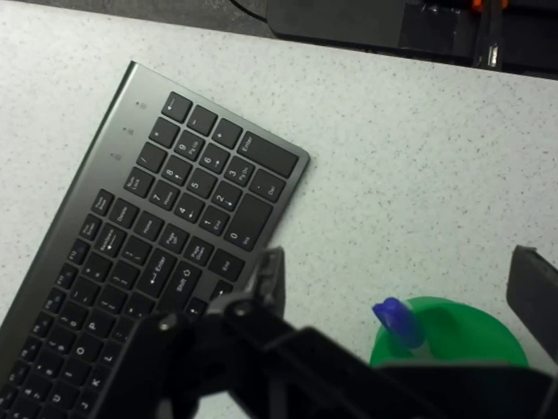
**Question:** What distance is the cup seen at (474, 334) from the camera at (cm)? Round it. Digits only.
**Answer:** 20

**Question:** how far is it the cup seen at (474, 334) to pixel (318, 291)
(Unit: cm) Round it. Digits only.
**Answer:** 11

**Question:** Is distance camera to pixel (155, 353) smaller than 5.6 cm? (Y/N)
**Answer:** N.

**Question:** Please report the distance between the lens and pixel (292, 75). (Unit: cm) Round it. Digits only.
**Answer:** 30

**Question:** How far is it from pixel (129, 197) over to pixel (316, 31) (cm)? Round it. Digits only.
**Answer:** 23

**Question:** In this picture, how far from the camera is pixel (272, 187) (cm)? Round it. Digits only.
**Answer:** 29

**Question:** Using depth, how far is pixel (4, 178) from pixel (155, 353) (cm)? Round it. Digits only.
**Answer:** 30

